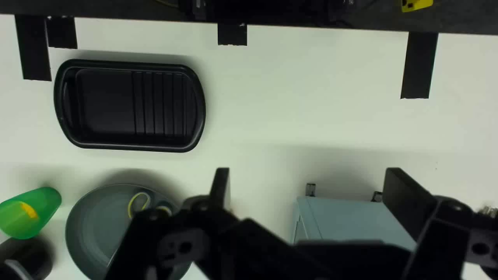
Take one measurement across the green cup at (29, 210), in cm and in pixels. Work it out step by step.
Physical size ~ 7.5 cm
Edges: (22, 193), (38, 232)
Apparent size = sqrt((38 - 22)**2 + (232 - 193)**2) = 42 px
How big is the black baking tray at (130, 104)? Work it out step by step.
Physical size ~ 25.5 cm
Edges: (54, 102), (205, 109)
Apparent size = sqrt((205 - 54)**2 + (109 - 102)**2) = 151 px
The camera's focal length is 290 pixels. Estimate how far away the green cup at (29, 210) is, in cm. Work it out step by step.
Distance = focal length * physical size / apparent size = 290 * 7.5 / 42 = 51.8 cm
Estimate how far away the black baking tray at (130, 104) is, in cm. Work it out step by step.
Distance = focal length * physical size / apparent size = 290 * 25.5 / 151 = 49.0 cm
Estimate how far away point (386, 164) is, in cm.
54.1
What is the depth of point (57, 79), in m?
0.478
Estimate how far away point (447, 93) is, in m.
0.502
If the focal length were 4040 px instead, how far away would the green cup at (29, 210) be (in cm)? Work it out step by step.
Distance = focal length * physical size / apparent size = 4040 * 7.5 / 42 = 721.4 cm
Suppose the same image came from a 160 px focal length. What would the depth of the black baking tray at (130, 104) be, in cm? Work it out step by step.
Distance = focal length * physical size / apparent size = 160 * 25.5 / 151 = 27.0 cm
